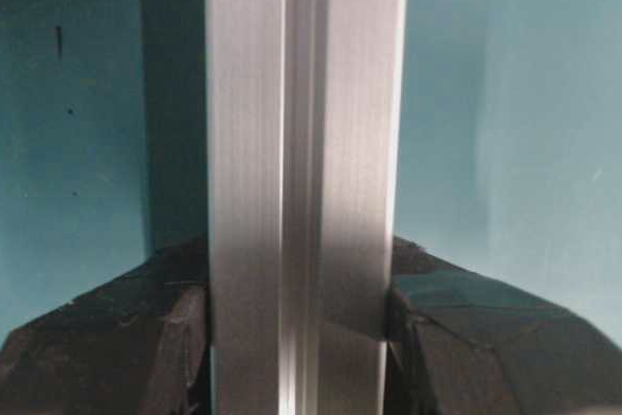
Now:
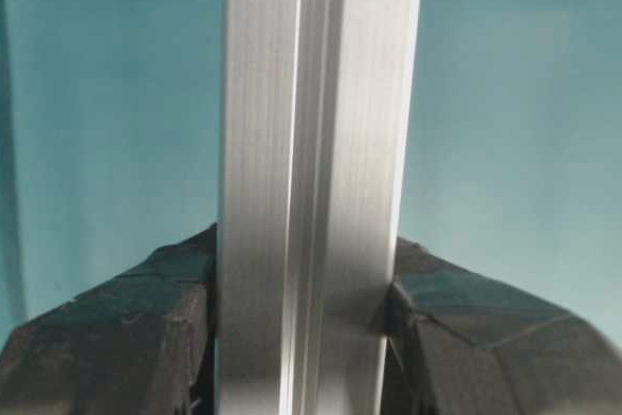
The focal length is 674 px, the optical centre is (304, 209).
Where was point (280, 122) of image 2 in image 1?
moved
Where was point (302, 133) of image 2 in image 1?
moved
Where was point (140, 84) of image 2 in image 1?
out of view
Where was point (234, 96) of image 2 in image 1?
moved
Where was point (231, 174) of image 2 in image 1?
moved
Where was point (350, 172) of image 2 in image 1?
moved
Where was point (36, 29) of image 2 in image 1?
out of view
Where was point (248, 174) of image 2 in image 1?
moved
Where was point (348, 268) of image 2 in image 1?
moved
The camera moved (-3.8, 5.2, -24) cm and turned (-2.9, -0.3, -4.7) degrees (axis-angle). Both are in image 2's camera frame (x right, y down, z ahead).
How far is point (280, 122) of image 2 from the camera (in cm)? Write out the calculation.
Same point in image 1: it moved, so can't triangulate
Depth by eye ≈ 10.7 cm
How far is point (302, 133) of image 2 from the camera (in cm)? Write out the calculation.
Same point in image 1: it moved, so can't triangulate
Depth by eye ≈ 11.0 cm
